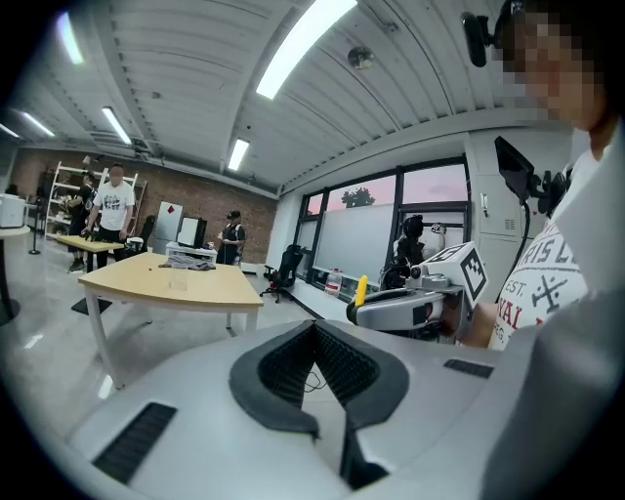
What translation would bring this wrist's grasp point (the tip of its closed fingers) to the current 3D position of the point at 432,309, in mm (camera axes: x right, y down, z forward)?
(124, 12, 21)

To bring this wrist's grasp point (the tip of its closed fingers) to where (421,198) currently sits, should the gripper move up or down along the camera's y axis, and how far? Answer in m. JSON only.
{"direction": "up", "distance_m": 0.748}

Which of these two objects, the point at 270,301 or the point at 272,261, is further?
the point at 272,261

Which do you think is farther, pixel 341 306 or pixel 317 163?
pixel 317 163

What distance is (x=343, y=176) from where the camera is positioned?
106.46 inches

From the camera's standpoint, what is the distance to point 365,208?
2415 millimetres

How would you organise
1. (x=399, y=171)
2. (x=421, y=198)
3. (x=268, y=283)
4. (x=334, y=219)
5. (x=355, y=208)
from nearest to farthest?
(x=421, y=198) → (x=399, y=171) → (x=355, y=208) → (x=334, y=219) → (x=268, y=283)

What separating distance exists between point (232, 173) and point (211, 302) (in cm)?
439.0

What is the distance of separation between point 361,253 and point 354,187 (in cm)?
132.4

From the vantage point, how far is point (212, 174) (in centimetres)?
325.0

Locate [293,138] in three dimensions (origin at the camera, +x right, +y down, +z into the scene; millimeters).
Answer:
(-338, -1943, 2196)

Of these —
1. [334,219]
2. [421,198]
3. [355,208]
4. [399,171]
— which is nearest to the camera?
[421,198]

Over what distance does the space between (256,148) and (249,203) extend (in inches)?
77.25

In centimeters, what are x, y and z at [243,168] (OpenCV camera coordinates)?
(-186.0, -219.1, 346.3)

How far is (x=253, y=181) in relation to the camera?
4.155 meters

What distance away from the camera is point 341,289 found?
8.417 feet

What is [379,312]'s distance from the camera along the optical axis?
0.455 ft

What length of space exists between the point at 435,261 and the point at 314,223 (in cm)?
347.0

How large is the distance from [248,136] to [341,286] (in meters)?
3.249

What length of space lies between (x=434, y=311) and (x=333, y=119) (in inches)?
96.87

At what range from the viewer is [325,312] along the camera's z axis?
7.893 feet

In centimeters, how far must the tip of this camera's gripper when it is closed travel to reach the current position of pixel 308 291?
284.6

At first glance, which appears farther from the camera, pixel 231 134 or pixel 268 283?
pixel 268 283

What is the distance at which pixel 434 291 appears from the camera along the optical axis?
14.9 cm

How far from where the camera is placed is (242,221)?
419.9cm

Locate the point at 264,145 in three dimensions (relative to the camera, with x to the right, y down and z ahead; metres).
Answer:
(-0.950, -2.047, 2.448)

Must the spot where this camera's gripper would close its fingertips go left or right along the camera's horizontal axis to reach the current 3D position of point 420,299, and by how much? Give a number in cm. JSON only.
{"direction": "right", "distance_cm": 10.6}
